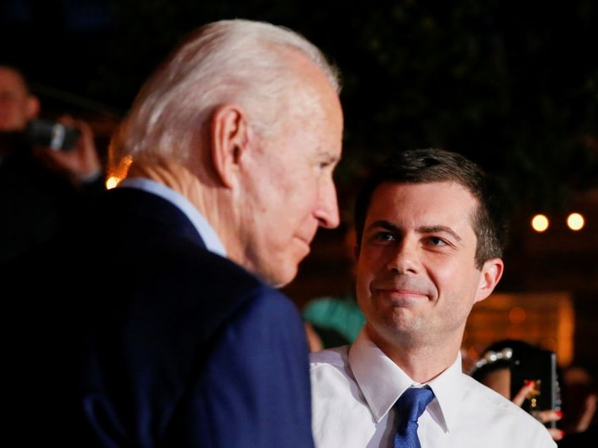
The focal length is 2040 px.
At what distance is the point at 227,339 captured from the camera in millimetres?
2460

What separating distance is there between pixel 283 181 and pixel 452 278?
6.40ft

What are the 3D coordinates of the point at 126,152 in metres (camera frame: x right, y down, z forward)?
(-0.27, -0.11, 3.21)

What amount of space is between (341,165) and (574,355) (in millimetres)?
5155

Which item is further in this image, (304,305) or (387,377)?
(304,305)

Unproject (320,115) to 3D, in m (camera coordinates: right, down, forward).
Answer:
(0.03, -0.17, 3.12)

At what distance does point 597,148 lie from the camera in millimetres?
13399

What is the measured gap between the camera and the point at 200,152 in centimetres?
301

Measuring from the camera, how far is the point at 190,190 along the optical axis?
2.99 meters

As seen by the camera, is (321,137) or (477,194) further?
(477,194)

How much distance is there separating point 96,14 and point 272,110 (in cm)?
1530

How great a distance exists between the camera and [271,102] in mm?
3017

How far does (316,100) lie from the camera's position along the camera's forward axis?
313 cm

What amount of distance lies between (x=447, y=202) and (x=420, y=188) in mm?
76

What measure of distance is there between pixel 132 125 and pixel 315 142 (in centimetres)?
30

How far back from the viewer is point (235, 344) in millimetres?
2464

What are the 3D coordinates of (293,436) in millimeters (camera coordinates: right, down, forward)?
(-6, 265, 2539)

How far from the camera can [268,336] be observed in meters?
2.52

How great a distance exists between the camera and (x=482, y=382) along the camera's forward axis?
20.0 ft

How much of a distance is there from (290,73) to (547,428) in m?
2.99

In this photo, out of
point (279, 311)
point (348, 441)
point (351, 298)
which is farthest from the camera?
point (351, 298)

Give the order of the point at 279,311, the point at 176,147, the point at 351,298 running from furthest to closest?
the point at 351,298 > the point at 176,147 > the point at 279,311

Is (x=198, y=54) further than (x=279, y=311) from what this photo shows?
Yes
